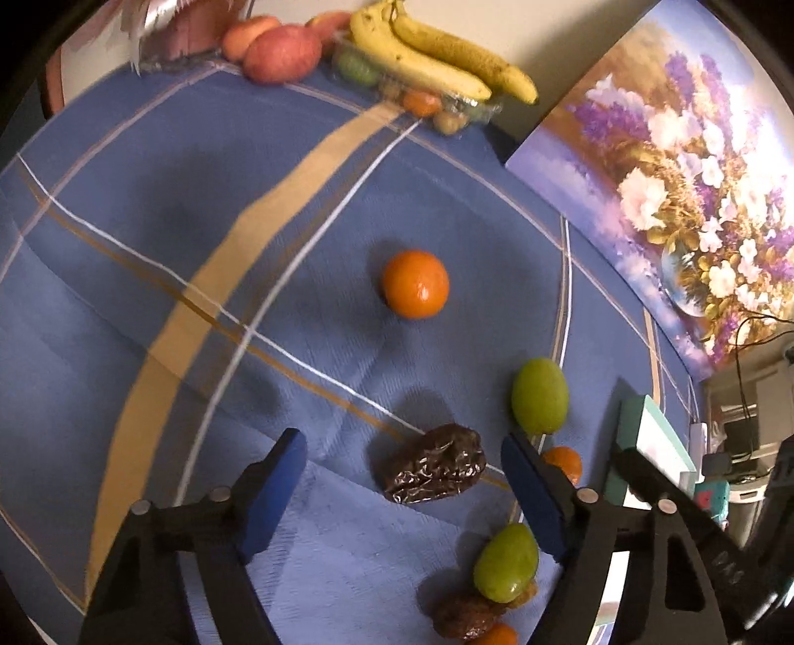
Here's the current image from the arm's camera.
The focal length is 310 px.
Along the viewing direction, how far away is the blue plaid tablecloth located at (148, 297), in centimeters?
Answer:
11.8
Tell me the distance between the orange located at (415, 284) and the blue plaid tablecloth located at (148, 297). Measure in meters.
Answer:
0.144
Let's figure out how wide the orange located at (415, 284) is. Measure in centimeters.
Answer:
3.7
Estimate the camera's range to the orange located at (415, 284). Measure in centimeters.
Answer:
15.3
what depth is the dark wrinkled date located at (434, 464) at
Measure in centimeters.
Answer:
13.6
